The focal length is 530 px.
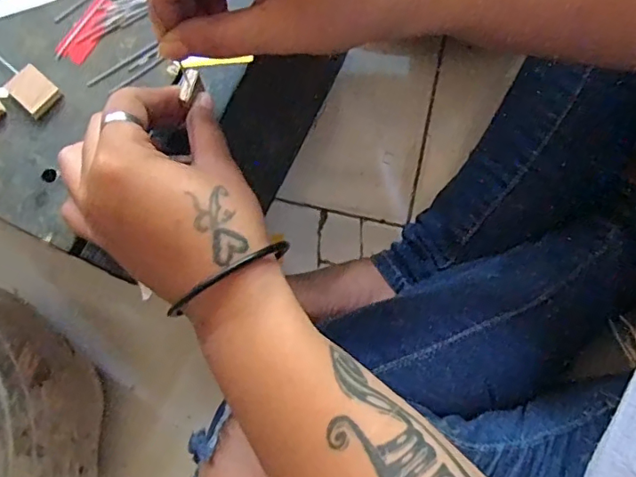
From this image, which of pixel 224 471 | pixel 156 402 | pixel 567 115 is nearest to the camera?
pixel 224 471

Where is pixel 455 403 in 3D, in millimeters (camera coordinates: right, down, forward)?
(79, 95, 302)

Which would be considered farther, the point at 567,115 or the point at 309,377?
the point at 567,115

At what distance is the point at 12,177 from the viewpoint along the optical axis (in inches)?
11.17

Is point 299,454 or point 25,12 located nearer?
point 299,454

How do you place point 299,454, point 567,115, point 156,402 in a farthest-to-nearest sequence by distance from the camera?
point 156,402 → point 567,115 → point 299,454

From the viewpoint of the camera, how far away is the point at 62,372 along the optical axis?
0.368 m

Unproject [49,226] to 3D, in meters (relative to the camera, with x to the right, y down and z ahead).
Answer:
(-0.140, -0.006, 0.276)

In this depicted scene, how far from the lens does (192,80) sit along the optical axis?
26.5 cm

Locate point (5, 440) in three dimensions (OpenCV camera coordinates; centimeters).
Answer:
(-17.6, 11.4, 29.8)

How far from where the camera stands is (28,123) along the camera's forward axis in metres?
0.287

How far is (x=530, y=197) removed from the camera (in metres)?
0.394

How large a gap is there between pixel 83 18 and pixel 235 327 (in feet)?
0.678

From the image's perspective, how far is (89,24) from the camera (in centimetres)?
29.8

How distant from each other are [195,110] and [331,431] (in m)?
0.167

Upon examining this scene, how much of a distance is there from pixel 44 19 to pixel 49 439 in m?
0.252

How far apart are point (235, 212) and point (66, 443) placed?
0.227 metres

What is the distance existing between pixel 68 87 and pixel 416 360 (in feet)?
0.803

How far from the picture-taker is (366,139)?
69.8cm

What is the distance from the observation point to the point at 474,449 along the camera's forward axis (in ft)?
0.914

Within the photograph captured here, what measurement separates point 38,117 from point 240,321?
0.170 m

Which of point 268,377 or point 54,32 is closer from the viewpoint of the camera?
point 268,377

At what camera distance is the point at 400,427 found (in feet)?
0.736
